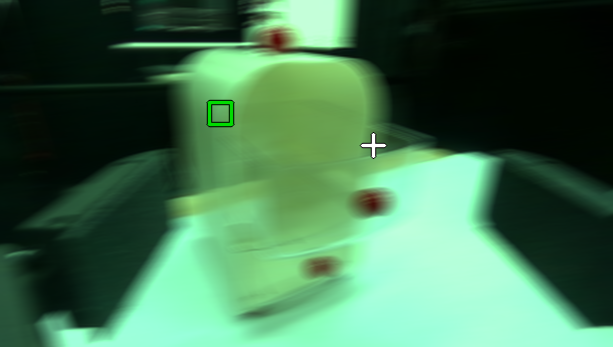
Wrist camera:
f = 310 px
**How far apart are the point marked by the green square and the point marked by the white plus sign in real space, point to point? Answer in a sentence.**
In the real scene, the point marked by the green square and the point marked by the white plus sign are separated by 0.129 m, point to point.

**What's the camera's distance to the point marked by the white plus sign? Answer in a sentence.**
The camera is separated from the point marked by the white plus sign by 0.264 m.

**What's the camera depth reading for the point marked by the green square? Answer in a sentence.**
The distance from the camera to the point marked by the green square comes out to 0.202 m.

